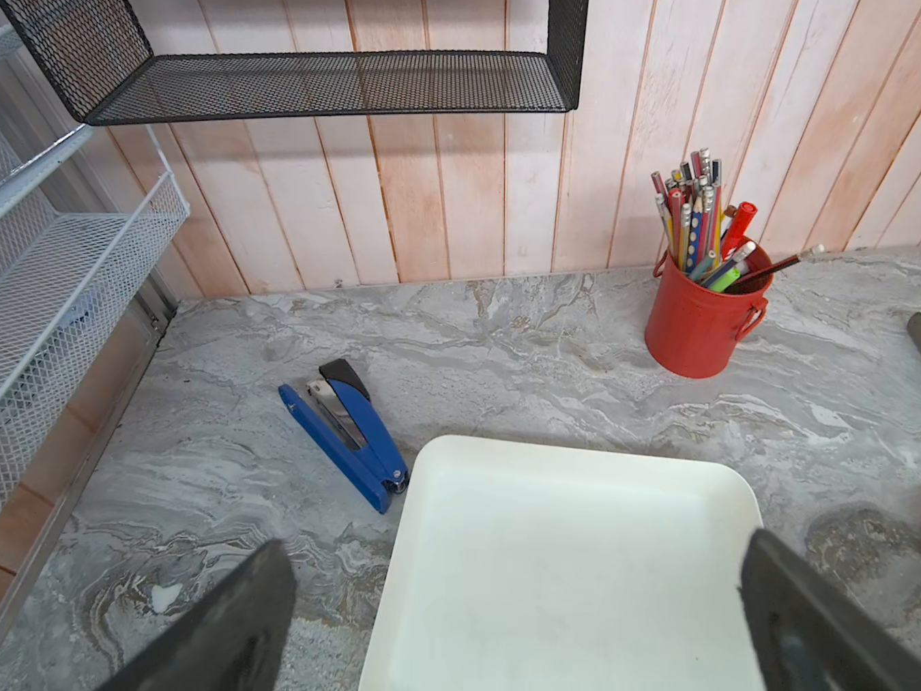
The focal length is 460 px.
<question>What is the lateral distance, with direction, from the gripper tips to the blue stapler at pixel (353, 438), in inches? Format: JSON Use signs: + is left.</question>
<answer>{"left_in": 5.5}</answer>
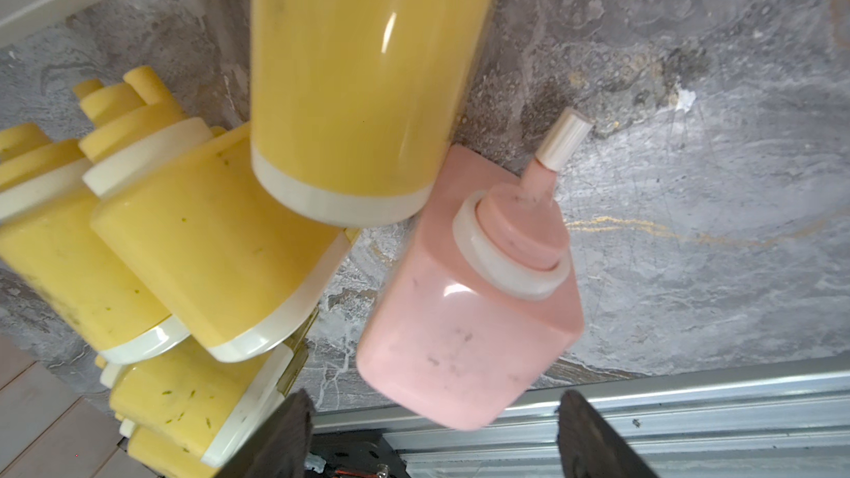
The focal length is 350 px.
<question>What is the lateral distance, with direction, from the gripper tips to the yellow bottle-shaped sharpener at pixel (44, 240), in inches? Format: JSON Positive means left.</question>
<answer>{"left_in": 5.0}</answer>
